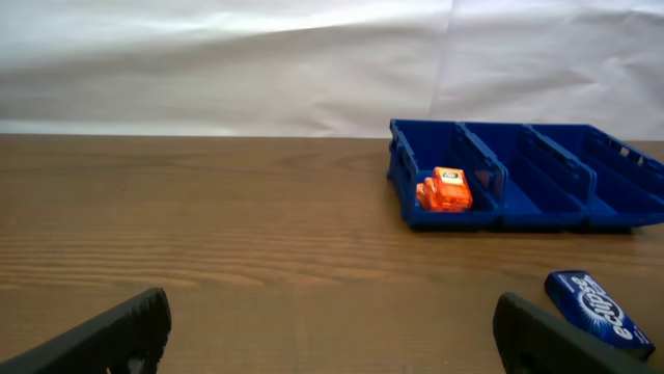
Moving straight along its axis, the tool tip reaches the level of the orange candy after 0.288 m.
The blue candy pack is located 0.290 m from the end effector's fingertips.
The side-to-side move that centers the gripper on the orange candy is 0.124 m to the right.
